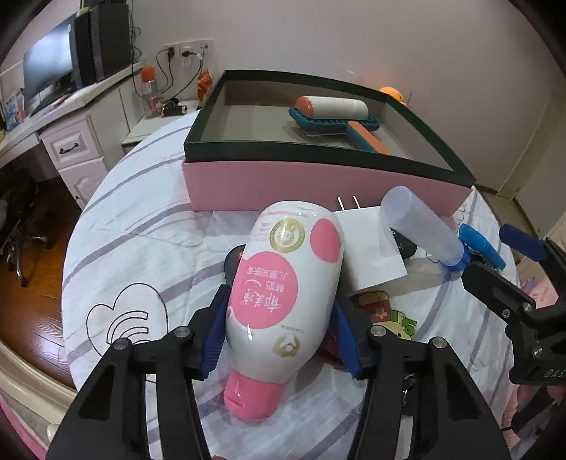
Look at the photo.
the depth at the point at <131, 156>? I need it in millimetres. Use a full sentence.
The point at <131, 156> has a depth from the camera of 196 millimetres.
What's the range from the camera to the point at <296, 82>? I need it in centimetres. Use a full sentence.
In camera coordinates, the point at <296, 82> has a depth of 27.3 centimetres.
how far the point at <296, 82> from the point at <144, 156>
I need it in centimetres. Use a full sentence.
The estimated distance from the point at <144, 156> to the point at <296, 82> is 23.8 centimetres.
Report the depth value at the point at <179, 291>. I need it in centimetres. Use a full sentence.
The z-distance from the camera to the point at <179, 291> is 11.9 centimetres.
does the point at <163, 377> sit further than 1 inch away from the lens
Yes.
